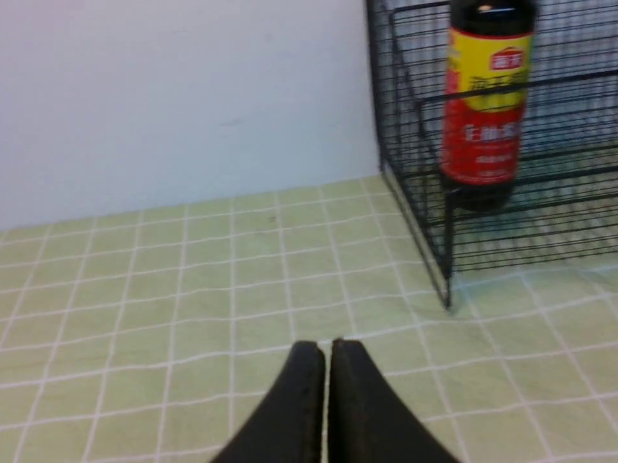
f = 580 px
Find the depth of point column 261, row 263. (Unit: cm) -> 53.2
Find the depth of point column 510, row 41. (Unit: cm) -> 40.4
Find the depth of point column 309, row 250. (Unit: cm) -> 54.3
